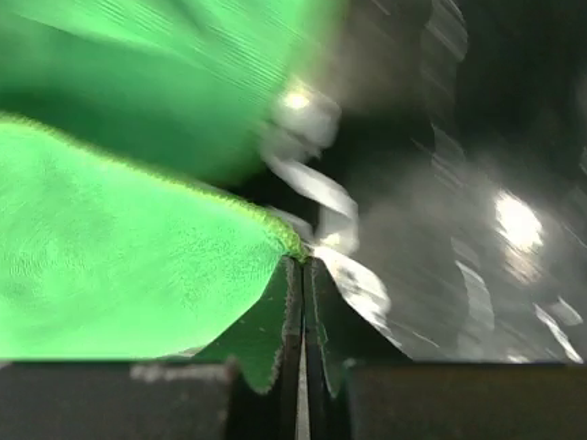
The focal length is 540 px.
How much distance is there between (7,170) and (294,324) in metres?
0.156

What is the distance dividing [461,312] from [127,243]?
0.436ft

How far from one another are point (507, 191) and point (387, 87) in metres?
0.053

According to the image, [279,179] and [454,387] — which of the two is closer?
[454,387]

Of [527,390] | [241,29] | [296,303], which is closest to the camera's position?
[527,390]

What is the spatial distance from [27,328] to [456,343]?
184mm

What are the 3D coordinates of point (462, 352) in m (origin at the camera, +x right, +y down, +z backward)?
(0.067, 0.052, -0.212)

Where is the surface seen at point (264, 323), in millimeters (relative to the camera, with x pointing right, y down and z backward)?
(-5, 19, -97)

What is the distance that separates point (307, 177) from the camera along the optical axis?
202 millimetres

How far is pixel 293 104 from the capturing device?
0.624ft

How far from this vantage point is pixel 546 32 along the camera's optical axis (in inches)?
5.99

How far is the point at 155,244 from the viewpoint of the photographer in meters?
0.210

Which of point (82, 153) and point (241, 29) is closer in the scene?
point (241, 29)

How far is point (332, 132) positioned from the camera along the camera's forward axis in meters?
0.190

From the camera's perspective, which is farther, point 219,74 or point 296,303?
point 219,74

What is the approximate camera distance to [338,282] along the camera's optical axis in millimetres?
218

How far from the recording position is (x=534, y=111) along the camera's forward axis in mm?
163

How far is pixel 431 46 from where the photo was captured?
0.165m

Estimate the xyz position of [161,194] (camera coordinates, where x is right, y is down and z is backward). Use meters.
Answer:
(-0.048, -0.010, -0.197)

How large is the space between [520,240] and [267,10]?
115 millimetres

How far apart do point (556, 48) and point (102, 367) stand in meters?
0.160

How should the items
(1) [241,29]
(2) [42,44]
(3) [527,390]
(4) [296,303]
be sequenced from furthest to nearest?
(2) [42,44]
(1) [241,29]
(4) [296,303]
(3) [527,390]

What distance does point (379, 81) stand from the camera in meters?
0.176
